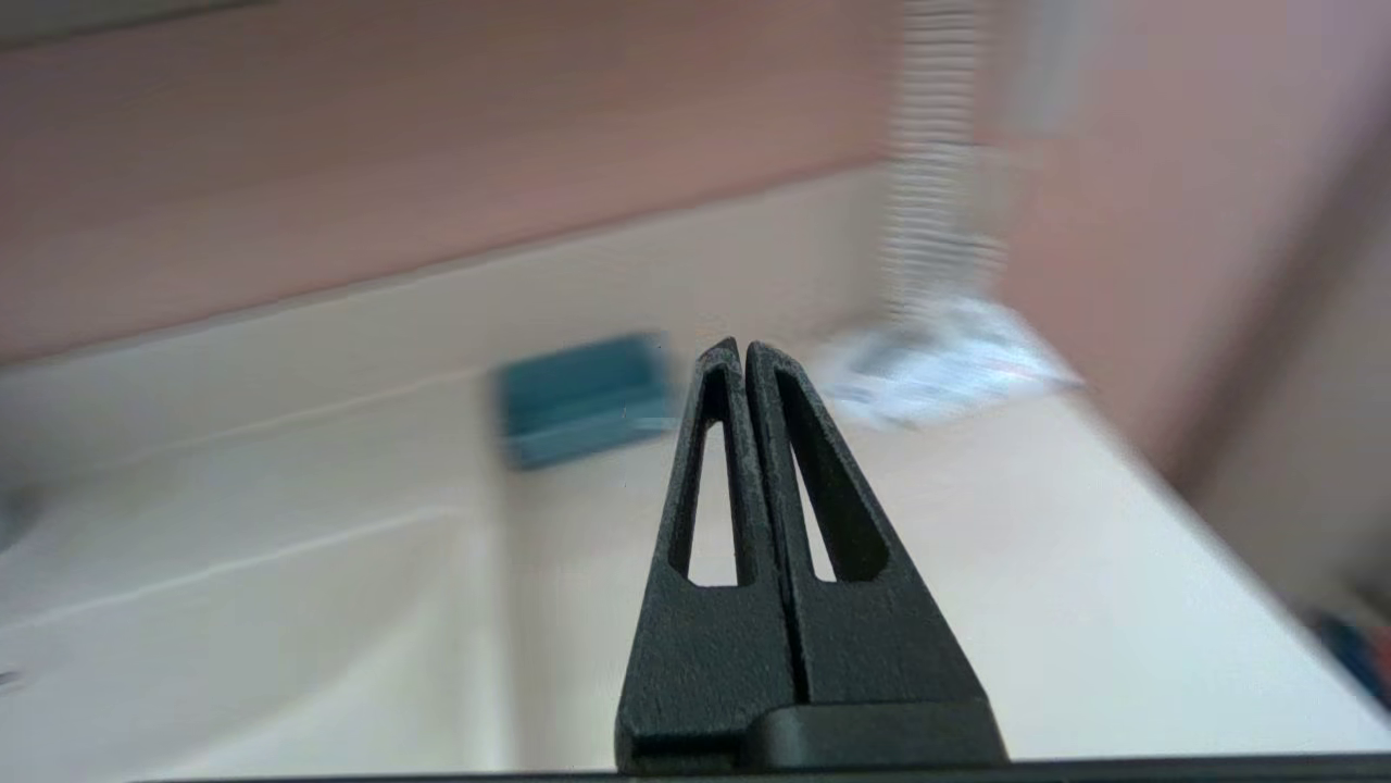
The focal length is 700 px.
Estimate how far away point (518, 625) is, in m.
0.416
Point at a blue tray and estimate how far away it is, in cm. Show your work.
Position in the image: (581, 397)
Edge pixels: (571, 348), (597, 453)
Size in the image = sqrt((597 - 571)^2 + (453 - 348)^2) = 108 px
Real size: about 7.6 cm
Distance = focal length * real size / size in the image = 700 * 7.6 / 108 = 49.3 cm
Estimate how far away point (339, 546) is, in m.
0.401
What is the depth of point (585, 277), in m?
0.464
